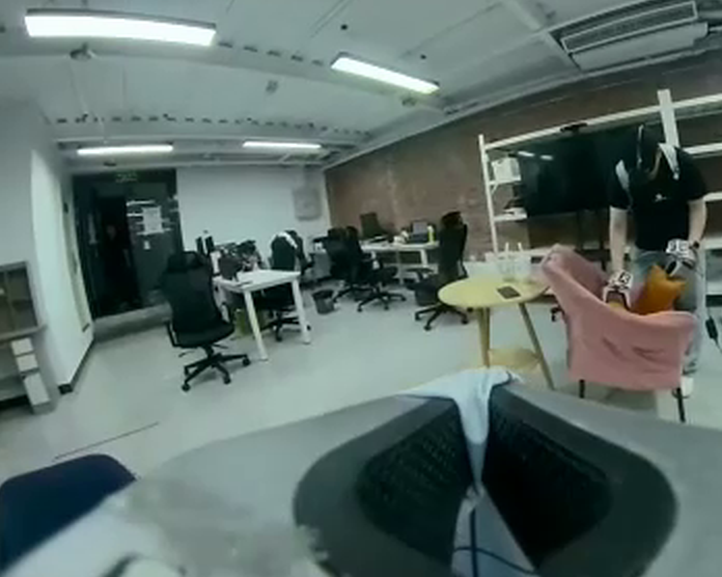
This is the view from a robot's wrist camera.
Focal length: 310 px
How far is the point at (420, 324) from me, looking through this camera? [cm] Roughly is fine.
327 centimeters.
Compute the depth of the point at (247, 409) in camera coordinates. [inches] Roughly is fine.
It's 91 inches away.
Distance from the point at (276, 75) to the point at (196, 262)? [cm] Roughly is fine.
The distance is about 192 centimeters.
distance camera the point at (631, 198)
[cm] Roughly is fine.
113 centimeters.
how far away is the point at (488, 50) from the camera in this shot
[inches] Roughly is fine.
It's 93 inches away.
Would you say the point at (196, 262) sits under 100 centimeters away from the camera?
No.
